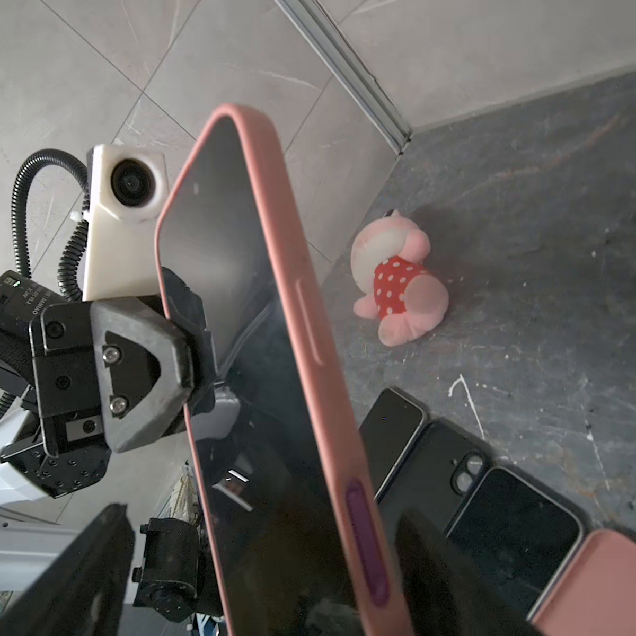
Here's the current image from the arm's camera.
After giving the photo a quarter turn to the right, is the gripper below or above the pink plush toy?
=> Above
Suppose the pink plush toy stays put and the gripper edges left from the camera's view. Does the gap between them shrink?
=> No
